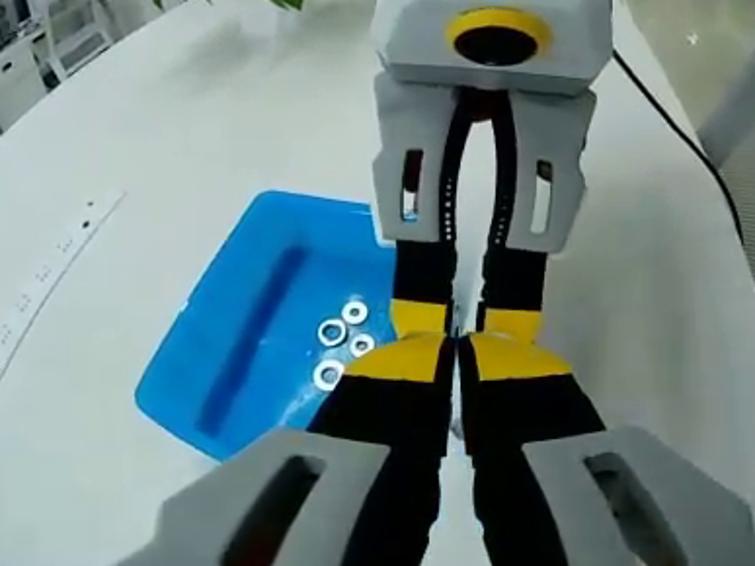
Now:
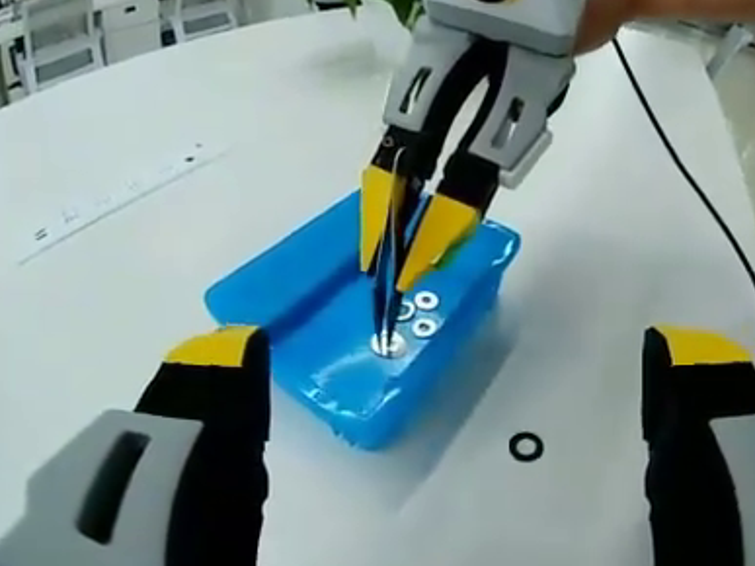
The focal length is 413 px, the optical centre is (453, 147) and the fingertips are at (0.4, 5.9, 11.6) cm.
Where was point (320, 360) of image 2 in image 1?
[271, 417]
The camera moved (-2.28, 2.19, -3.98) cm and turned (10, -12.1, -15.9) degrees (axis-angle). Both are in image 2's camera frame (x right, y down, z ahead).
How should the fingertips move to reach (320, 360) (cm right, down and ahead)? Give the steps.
In image 1: (271, 417)
Lens distortion: too large to triangulate
Estimated depth ~ 21.5 cm
Right of the camera ~ -8.0 cm
Down from the camera ~ 12.7 cm
Offset = (right, down, depth) - fingertips = (-8.0, 12.7, 21.5) - (0.4, 5.9, 11.6) = (-8.4, 6.8, 9.9) cm
Between the fingers? no
